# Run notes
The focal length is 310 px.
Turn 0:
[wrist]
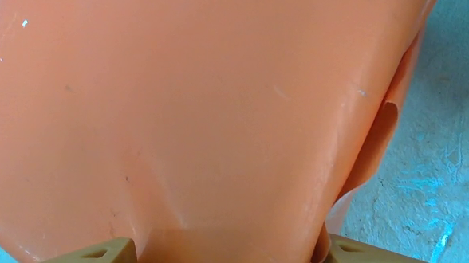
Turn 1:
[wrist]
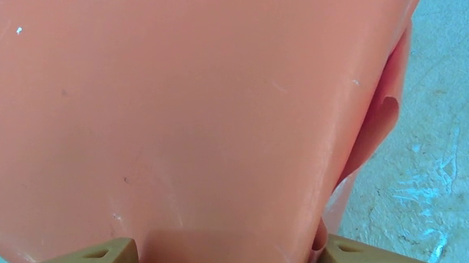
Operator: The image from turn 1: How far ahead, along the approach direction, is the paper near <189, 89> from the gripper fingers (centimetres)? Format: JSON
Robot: {"result_cm": 1.8}
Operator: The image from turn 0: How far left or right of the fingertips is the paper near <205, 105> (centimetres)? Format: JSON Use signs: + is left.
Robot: {"left_cm": 0.4}
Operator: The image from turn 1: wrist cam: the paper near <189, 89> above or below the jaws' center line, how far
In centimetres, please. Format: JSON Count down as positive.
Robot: {"down_cm": -4.4}
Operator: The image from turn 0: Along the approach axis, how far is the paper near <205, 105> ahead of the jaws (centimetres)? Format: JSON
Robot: {"result_cm": 1.3}
